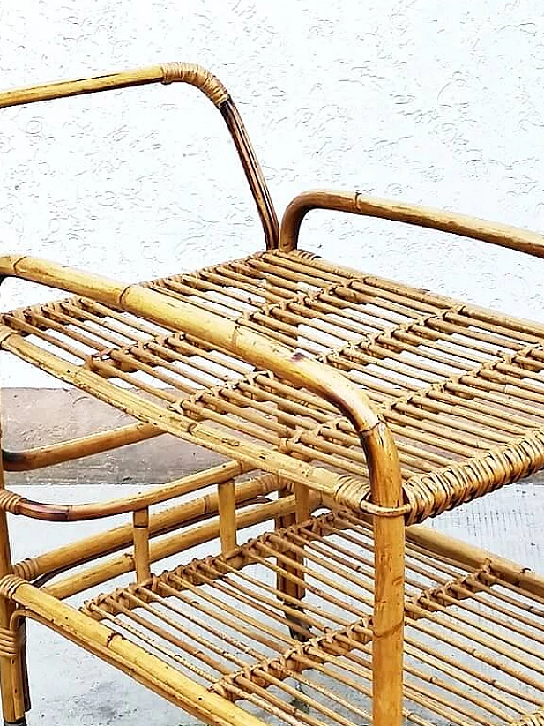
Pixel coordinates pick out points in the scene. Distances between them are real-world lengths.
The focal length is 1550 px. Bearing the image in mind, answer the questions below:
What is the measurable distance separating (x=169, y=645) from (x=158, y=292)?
3.29 ft

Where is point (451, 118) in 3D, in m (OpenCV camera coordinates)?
(0.40, -0.54, 3.44)

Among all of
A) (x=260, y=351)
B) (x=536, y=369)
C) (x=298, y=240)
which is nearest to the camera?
(x=260, y=351)

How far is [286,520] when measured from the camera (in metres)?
3.06

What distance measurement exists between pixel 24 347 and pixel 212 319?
0.46m

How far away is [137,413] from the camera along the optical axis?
2.12 meters

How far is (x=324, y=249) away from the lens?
11.6ft

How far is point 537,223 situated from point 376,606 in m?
1.79

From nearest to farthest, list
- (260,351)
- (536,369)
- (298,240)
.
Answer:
(260,351), (536,369), (298,240)

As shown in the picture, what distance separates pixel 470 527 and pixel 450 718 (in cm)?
128

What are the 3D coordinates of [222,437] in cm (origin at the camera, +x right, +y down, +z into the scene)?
(-7, 10, 207)

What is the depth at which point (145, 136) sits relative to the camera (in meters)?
3.49

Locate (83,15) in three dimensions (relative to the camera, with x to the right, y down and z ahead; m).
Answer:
(-0.41, -0.76, 3.41)

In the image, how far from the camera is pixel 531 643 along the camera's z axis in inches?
116

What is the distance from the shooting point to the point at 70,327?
8.01ft

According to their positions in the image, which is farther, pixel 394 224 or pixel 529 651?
pixel 394 224

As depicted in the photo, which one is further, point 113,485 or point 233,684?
point 113,485

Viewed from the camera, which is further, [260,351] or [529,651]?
[529,651]

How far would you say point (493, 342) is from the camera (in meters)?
2.35

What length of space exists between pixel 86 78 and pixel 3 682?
3.49ft

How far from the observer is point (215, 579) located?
2.65m

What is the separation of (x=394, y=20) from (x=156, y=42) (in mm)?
523

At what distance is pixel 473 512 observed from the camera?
3.53 metres
